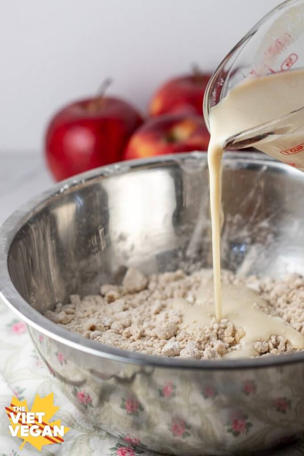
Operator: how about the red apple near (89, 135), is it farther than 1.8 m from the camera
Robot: no
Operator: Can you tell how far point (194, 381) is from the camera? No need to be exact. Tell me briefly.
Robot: Its depth is about 0.44 m.
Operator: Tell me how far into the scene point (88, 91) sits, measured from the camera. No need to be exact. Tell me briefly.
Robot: Approximately 0.81 m.
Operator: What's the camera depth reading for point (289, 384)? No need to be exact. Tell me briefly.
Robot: Depth: 0.45 m.
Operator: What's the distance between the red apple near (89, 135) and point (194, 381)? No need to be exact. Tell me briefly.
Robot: approx 0.34 m
